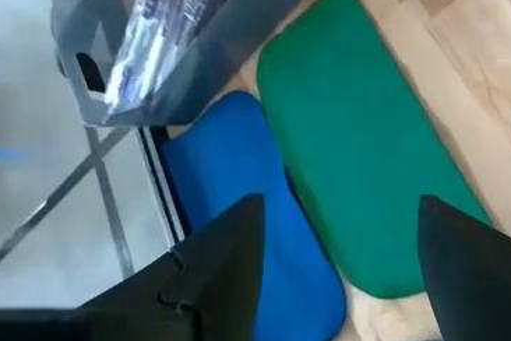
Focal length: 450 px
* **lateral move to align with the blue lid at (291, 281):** 24 millimeters left
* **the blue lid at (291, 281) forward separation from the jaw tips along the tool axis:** 160 millimeters
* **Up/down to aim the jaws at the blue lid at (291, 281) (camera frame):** down
